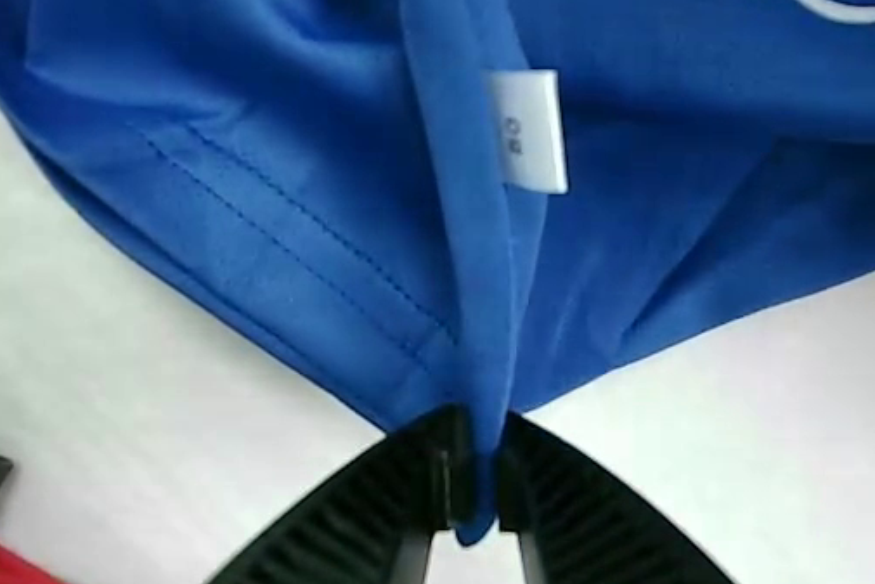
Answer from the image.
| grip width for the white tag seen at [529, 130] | 0.5 inches |
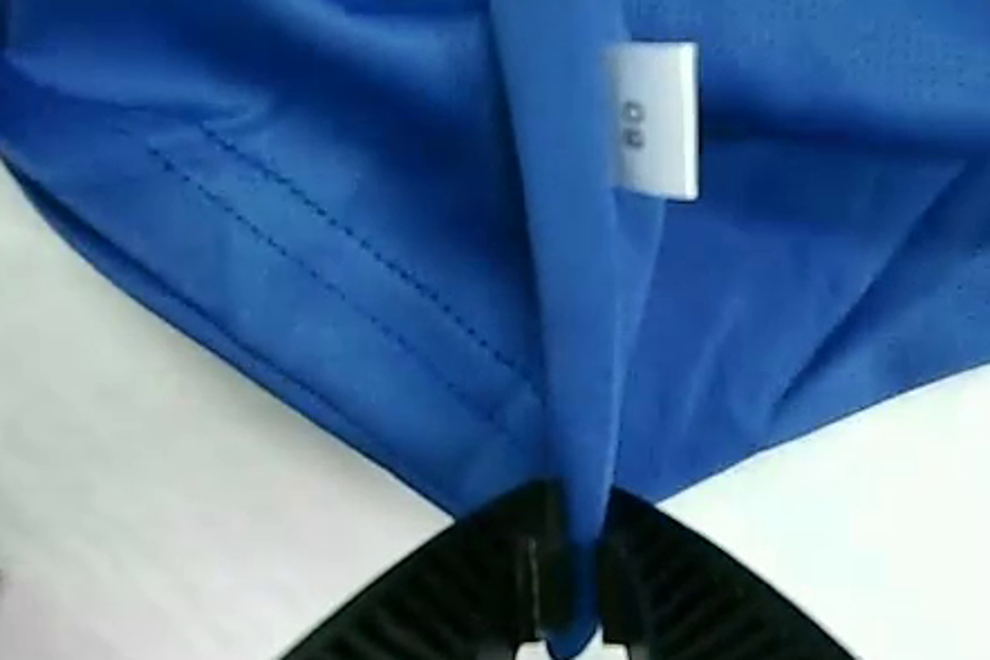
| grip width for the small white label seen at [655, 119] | 0.4 inches |
